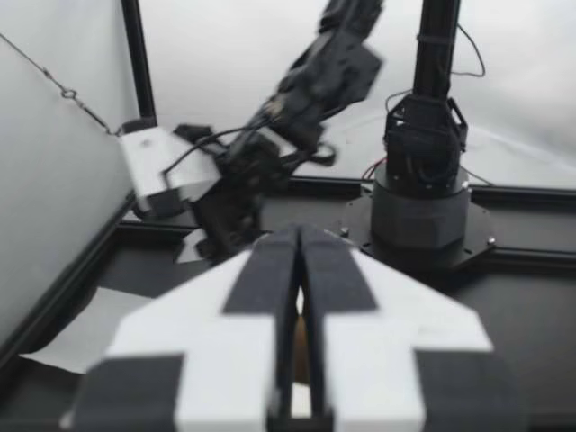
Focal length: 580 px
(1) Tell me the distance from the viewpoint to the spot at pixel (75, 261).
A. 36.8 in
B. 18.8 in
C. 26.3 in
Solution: C
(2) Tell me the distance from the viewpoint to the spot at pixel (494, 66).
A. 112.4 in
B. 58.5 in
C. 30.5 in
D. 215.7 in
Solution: C
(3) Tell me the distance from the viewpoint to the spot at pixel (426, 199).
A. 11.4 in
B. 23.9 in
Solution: B
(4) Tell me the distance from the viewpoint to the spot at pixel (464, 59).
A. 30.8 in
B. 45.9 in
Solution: A
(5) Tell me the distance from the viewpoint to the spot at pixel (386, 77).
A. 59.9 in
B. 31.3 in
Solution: B
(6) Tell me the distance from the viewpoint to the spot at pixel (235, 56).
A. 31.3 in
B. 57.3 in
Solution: A
